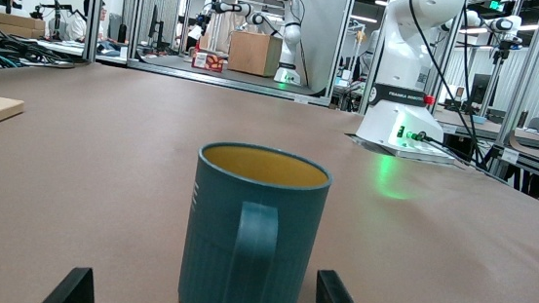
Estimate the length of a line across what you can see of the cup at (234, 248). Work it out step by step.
Actual size ~ 7.1 cm
Endpoints: (185, 240), (308, 261)
Apparent size = sqrt((308 - 185)**2 + (261 - 240)**2) = 125 px
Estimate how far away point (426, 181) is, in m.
0.66
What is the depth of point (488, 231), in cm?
46.1
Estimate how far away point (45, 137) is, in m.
0.50
